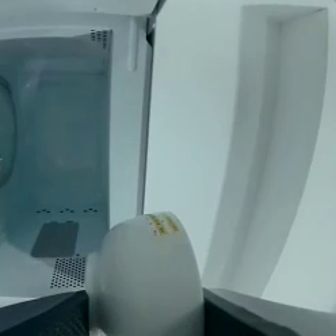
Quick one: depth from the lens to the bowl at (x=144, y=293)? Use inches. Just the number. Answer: 2.8
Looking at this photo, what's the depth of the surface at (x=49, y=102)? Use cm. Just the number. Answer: 35.0
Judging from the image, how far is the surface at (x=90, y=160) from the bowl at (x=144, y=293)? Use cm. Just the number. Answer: 37.8
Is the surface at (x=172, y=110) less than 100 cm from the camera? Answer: yes
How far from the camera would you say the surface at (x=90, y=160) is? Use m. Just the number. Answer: 0.411
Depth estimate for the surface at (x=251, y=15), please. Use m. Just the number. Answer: 0.469
